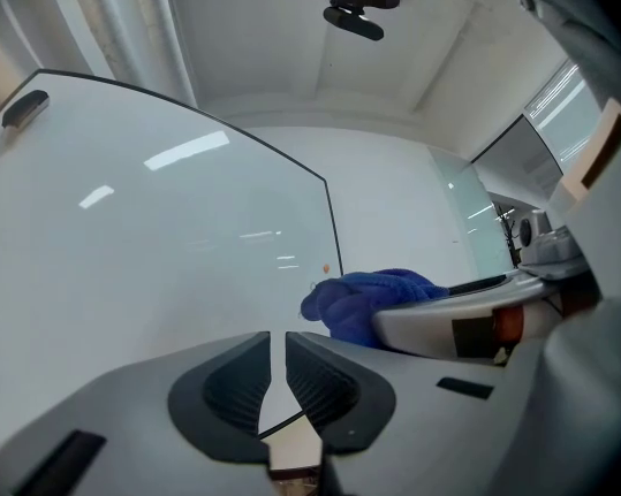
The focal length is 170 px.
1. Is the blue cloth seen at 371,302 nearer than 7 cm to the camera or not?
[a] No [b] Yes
a
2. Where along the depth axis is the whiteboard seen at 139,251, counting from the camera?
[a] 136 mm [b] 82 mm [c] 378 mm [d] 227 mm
d
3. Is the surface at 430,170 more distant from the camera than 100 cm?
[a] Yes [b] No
a
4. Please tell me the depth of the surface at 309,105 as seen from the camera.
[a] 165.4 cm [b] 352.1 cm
a
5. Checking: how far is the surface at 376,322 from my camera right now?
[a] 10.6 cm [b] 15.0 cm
a
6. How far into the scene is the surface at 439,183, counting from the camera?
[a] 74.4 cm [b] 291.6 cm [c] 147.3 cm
c
